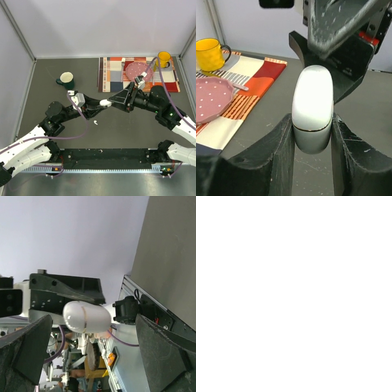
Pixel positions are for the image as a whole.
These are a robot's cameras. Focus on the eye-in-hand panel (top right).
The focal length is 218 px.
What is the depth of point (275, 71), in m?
0.724
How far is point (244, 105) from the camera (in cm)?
60.7
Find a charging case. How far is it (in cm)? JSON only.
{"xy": [312, 106], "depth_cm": 11.3}
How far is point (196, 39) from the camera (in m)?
0.825
